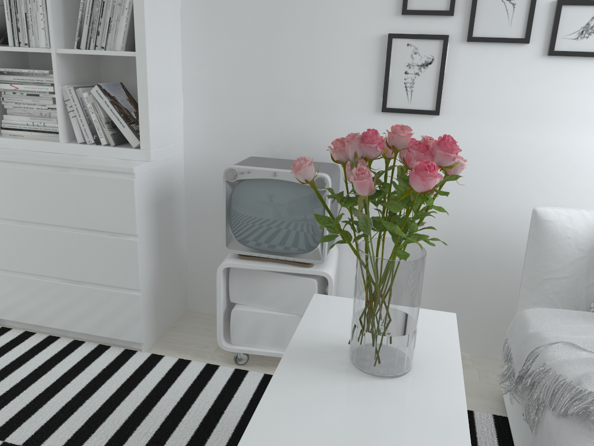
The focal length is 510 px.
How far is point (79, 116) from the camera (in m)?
2.20
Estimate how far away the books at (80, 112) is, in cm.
223.0
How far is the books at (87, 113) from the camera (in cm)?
222.6
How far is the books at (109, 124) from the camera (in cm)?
221.3
